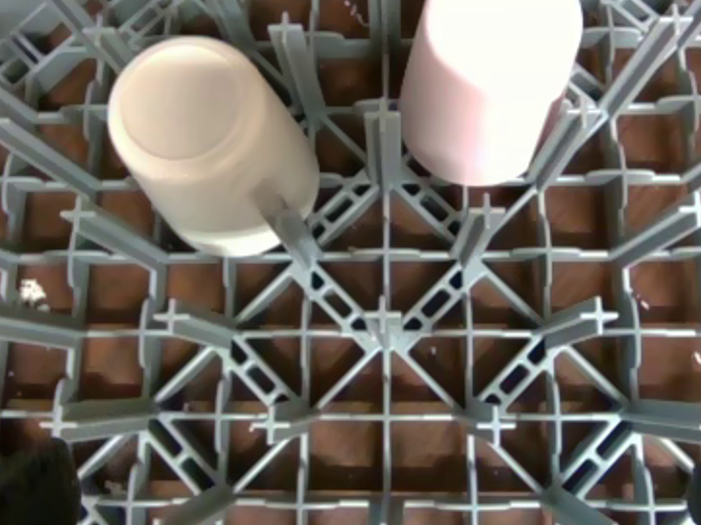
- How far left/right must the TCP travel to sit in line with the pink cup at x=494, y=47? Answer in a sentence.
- The off-center distance of the pink cup at x=494, y=47 from the gripper centerline is 1.6 in to the right.
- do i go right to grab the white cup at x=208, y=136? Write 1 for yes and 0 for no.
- 0
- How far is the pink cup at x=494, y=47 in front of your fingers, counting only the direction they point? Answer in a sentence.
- Counting only the direction the gripper points, the pink cup at x=494, y=47 is ahead of the jaw tips by 6.5 in.
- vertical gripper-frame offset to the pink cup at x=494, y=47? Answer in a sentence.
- From the hand camera's perspective, the pink cup at x=494, y=47 is offset from the gripper centerline by 1.9 in up.
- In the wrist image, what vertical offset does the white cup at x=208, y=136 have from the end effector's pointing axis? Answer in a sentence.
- In the gripper's frame, the white cup at x=208, y=136's up/down displacement from the approach line is 0.8 in up.
